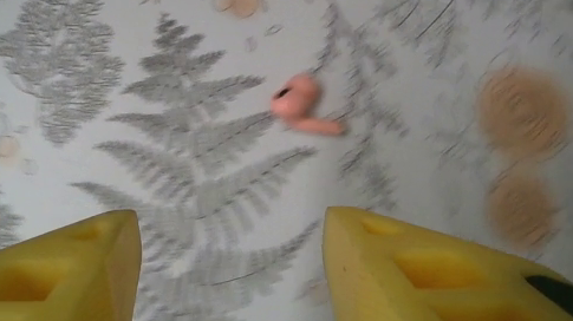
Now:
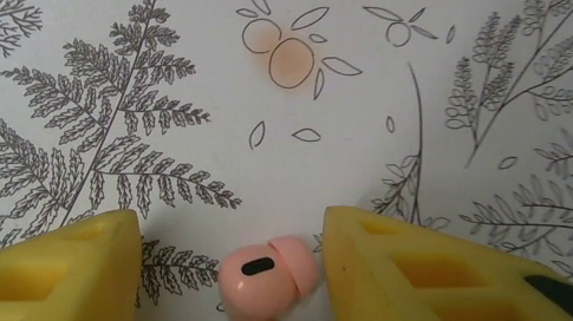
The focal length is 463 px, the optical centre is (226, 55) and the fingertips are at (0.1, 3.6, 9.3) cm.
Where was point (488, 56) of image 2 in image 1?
out of view
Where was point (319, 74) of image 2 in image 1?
[261, 0]
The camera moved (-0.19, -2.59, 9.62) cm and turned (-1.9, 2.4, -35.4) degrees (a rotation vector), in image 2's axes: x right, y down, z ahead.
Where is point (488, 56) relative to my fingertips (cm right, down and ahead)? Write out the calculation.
In image 1: out of view, so can't triangulate
Estimated depth ≈ 12.4 cm
Right of the camera = (x − centre x) × depth ÷ focal length = (488 − 226) × 12.4 ÷ 463 = 7.0 cm
Down from the camera = (y − centre y) × depth ÷ focal length = (56 − 55) × 12.4 ÷ 463 = 0.0 cm
Offset = (right, down, depth) − fingertips = (7.0, 0.0, 12.4) − (0.1, 3.6, 9.3) = (6.9, -3.6, 3.1) cm
Between the fingers? no
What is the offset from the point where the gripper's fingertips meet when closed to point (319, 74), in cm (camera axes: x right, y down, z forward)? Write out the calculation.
In image 1: (261, 0)
Lens distortion: small
Corrected for the turn = (261, 0) rotated by (1.9, -2.4, 35.4) degrees = (273, 10)
Shift in y = 10 − 74 = -64 px
Pixels from centre = 10 − 55 = -45 px
Depth = (focal length × move down − pixels from centre × move ahead) ÷ shift = (463 × (-2.59) − (-45) × 9.62) ÷ (-64) = (-1199.17 − (-432.9)) ÷ (-64) = -766.27 ÷ (-64) = 12.0 cm
Right of the camera = (x − centre x) × depth ÷ focal length = (319 − 226) × 12.0 ÷ 463 = 2.4 cm
Down from the camera = (y − centre y) × depth ÷ focal length = (74 − 55) × 12.0 ÷ 463 = 0.5 cm
Offset = (right, down, depth) − fingertips = (2.4, 0.5, 12.0) − (0.1, 3.6, 9.3) = (2.3, -3.1, 2.7) cm
Between the fingers? no
